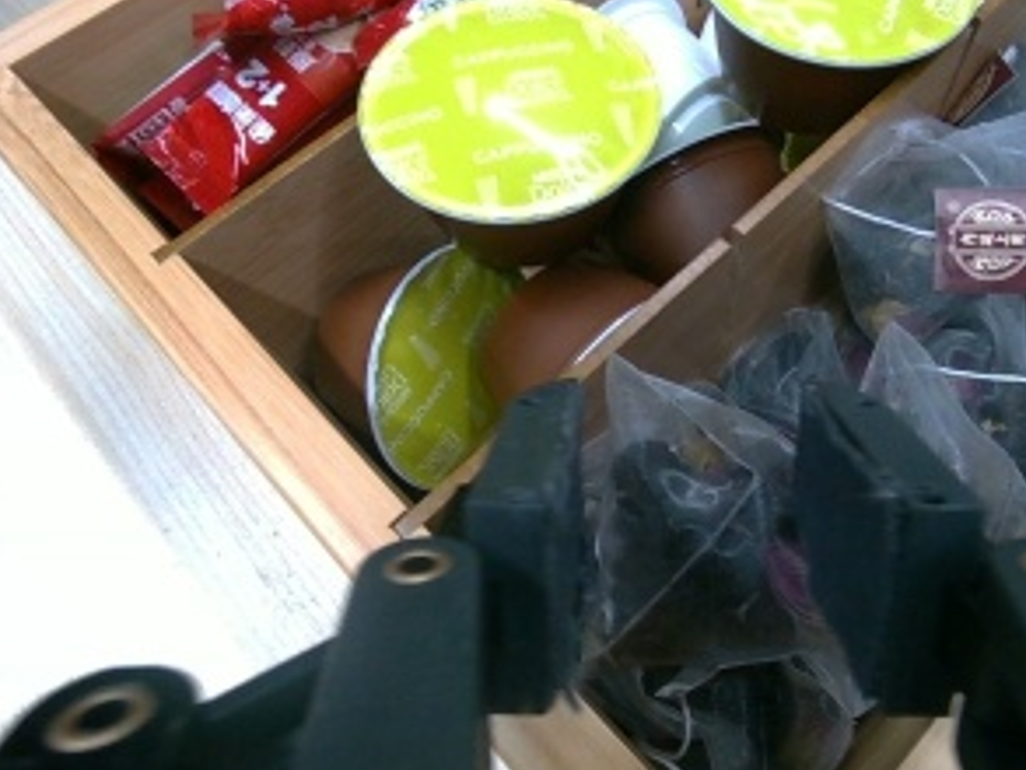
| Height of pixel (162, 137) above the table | 55 mm |
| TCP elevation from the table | 74 mm |
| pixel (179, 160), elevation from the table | 53 mm |
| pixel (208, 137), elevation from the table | 55 mm |
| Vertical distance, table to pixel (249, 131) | 57 mm |
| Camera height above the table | 180 mm |
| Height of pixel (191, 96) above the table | 57 mm |
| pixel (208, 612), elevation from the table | 0 mm |
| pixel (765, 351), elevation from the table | 32 mm |
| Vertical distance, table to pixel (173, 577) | 0 mm |
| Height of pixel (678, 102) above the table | 54 mm |
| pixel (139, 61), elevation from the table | 62 mm |
